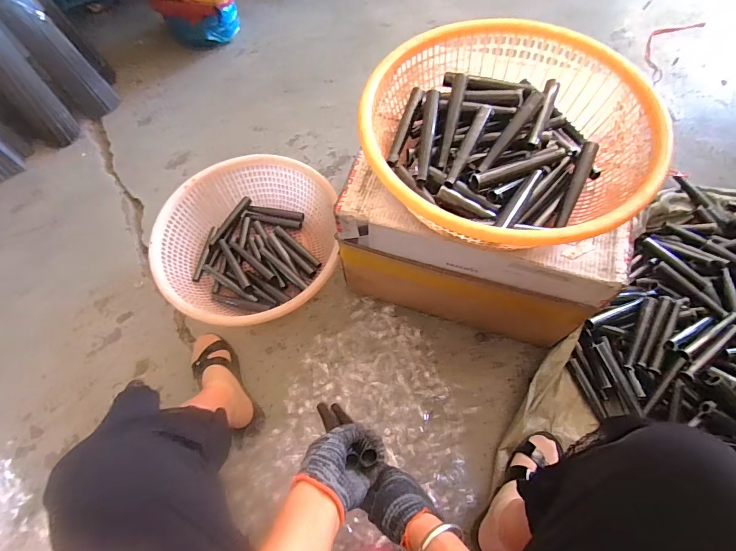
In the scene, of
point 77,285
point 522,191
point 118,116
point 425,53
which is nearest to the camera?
point 522,191

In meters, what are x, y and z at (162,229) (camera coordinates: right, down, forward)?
(-0.444, -0.098, 0.830)

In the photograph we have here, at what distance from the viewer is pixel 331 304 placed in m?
0.856

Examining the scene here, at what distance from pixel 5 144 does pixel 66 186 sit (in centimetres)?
20.1

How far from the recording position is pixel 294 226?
94.5 cm

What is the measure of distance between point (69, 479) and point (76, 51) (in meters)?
1.198

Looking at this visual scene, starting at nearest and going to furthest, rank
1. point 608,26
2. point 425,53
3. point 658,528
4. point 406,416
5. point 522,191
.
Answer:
1. point 658,528
2. point 522,191
3. point 425,53
4. point 406,416
5. point 608,26

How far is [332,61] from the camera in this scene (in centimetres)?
121.5

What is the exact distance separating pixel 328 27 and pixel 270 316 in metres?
1.096

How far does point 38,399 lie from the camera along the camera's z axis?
2.596 feet

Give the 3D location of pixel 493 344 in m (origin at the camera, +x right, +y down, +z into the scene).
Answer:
(0.264, 0.147, 0.807)

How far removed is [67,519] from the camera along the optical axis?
1.048 feet

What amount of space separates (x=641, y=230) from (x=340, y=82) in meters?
0.884

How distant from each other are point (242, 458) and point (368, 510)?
1.144 ft

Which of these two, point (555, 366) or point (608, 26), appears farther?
point (608, 26)

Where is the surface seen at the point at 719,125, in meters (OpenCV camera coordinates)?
(0.914, -0.388, 1.022)

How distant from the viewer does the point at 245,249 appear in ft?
2.972

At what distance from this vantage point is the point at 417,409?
2.425ft

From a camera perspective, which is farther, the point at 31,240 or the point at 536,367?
the point at 31,240

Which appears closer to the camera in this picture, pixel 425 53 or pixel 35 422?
pixel 425 53

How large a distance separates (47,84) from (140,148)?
0.949 feet

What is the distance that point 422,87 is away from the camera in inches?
26.02

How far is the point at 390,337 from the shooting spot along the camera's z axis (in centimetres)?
79.1
